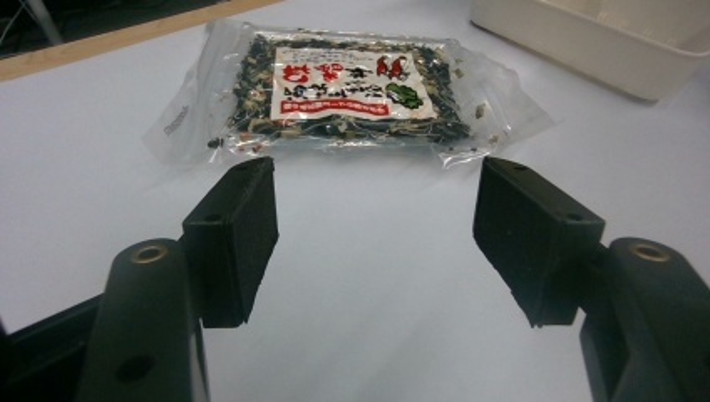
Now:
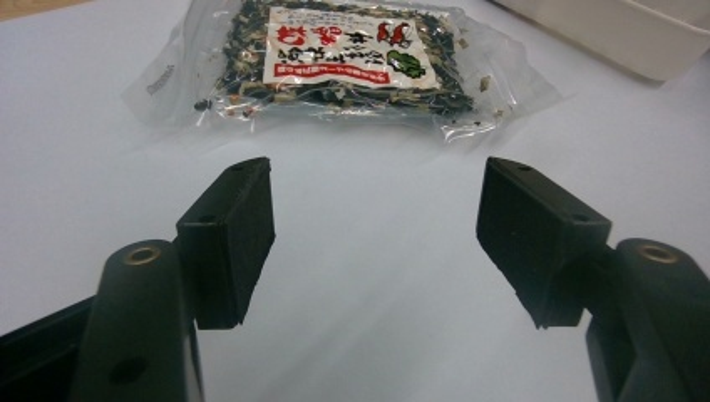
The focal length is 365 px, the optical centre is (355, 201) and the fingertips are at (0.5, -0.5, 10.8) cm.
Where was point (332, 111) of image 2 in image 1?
[335, 143]
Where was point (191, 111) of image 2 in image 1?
[205, 149]
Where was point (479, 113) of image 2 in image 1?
[475, 139]
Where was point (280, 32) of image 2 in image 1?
[285, 71]
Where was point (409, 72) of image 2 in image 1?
[407, 104]
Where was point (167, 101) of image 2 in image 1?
[182, 141]
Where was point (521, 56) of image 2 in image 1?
[515, 83]
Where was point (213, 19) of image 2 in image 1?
[224, 61]
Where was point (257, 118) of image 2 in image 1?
[265, 152]
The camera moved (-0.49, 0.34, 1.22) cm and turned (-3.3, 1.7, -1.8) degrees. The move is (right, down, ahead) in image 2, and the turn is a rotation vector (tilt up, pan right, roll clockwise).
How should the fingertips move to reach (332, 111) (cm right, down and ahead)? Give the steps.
Match in image 1: (335, 143)
Lens distortion: small
With the camera's turn undone = (335, 143) rotated by (3.3, -1.7, 1.8) degrees = (326, 120)
Shift in y = 120 - 111 = 9 px, too small to triangulate
Depth ≈ 22.6 cm
Right of the camera = (x - centre x) · depth / focal length = (332 - 355) · 22.6 / 365 = -1.4 cm
Down from the camera = (y - centre y) · depth / focal length = (111 - 201) · 22.6 / 365 = -5.6 cm
Offset = (right, down, depth) - fingertips = (-1.4, -5.6, 22.6) - (0.5, -0.5, 10.8) = (-1.9, -5.1, 11.8) cm
If I closed now, would that point be between the fingertips? no
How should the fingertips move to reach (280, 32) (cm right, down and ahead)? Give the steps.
Match in image 1: (285, 71)
Lens distortion: small
With the camera's turn undone = (285, 71) rotated by (3.3, -1.7, 1.8) degrees = (277, 44)
Shift in y = 44 - 32 = 12 px
Pixels from centre = 44 - 201 = -157 px
Depth = (focal length · move down - pixels from centre · move ahead) / shift = (365 · 0.34 - (-157) · 1.22) / 12 = (124.1 - (-191.54)) / 12 = 315.64 / 12 = 26.3 cm
Right of the camera = (x - centre x) · depth / focal length = (280 - 355) · 26.3 / 365 = -5.4 cm
Down from the camera = (y - centre y) · depth / focal length = (32 - 201) · 26.3 / 365 = -12.2 cm
Offset = (right, down, depth) - fingertips = (-5.4, -12.2, 26.3) - (0.5, -0.5, 10.8) = (-5.9, -11.7, 15.5) cm
If I closed now, would that point be between the fingertips? no
